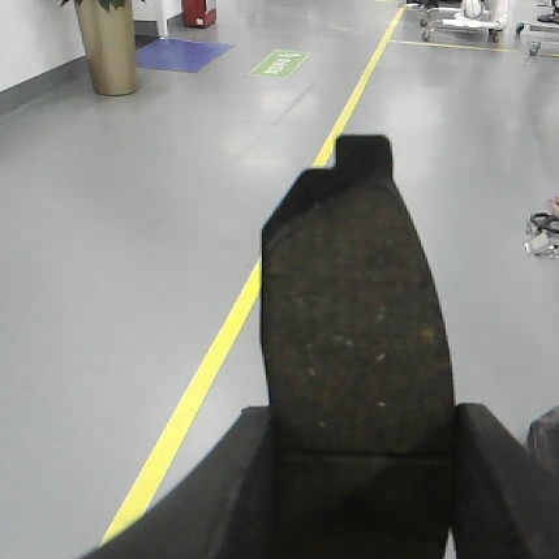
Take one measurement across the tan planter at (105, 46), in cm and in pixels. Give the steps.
Physical size: about 26.1 cm
Edge pixels: (85, 48), (134, 45)
Size in pixels = sqrt((134 - 85)^2 + (48 - 45)^2) = 49 px
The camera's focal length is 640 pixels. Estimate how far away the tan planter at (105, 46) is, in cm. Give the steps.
Distance = focal length * physical size / size in pixels = 640 * 26.1 / 49 = 340.9 cm
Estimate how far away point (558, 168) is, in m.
3.072
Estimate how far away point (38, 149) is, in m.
2.958
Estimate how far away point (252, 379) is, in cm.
166.2
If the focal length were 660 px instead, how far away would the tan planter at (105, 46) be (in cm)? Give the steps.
Distance = focal length * physical size / size in pixels = 660 * 26.1 / 49 = 351.6 cm
